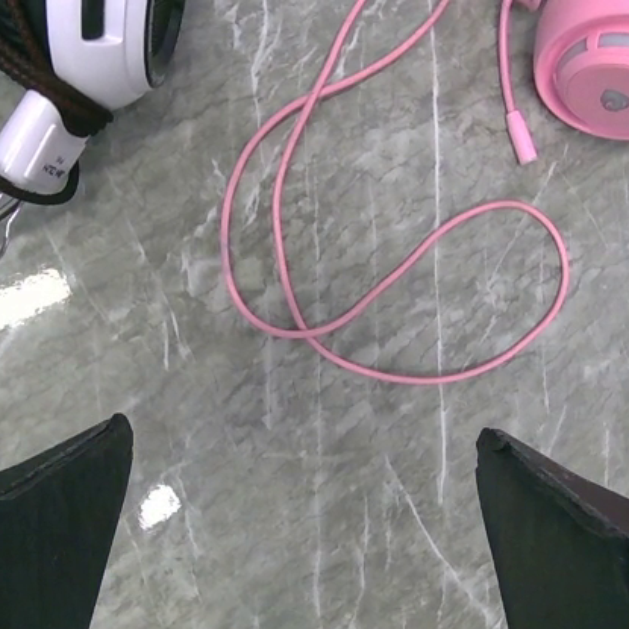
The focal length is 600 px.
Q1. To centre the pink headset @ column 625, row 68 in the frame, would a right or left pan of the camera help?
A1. right

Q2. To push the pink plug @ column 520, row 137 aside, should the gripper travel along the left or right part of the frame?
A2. right

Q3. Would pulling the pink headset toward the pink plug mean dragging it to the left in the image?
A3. yes

